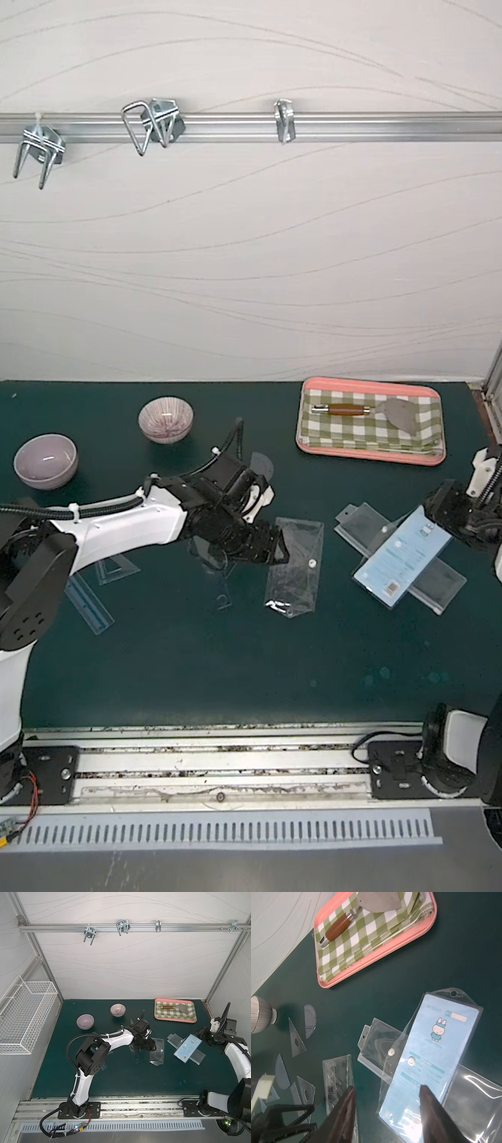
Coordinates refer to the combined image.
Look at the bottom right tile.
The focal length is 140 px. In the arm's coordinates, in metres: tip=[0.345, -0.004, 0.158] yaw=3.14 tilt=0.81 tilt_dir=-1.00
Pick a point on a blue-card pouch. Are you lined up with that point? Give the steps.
Blue-card pouch: pixel (429, 1057)
Going straight down, the gripper lands at: (432, 1066)
Offset right in the image ≈ -0.003 m
Offset up in the image ≈ 0.013 m
Image right, in the arm's axes = (cos(yaw), sin(yaw)) = (cos(3.14), sin(3.14)) = (-1.000, 0.002)
Image up, in the arm's axes = (-sin(yaw), cos(yaw)) = (-0.002, -1.000)
Move = offset right × image right + offset up × image up = -0.003 × (-1.000, 0.002) + 0.013 × (-0.002, -1.000) = (0.003, -0.013) m
Goal = tip + move = (0.345, -0.004) + (0.003, -0.013) = (0.348, -0.017) m
Distance to move = √(0.003² + (-0.013)²) = 0.013 m
Lined up (within 0.02 m)? 0.013 < 0.02, so yes
